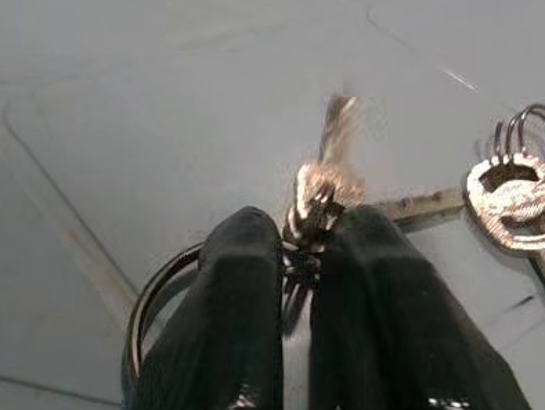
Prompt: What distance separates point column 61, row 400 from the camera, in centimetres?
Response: Close to 8.7 centimetres.

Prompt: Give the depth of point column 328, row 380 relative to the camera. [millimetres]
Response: 99 millimetres.

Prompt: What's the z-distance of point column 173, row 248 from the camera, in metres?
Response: Somewhere near 0.109 metres.

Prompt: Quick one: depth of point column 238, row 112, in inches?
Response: 5.4 inches.

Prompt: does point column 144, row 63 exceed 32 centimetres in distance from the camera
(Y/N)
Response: N

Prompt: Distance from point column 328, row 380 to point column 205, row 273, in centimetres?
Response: About 3.5 centimetres, straight-line.

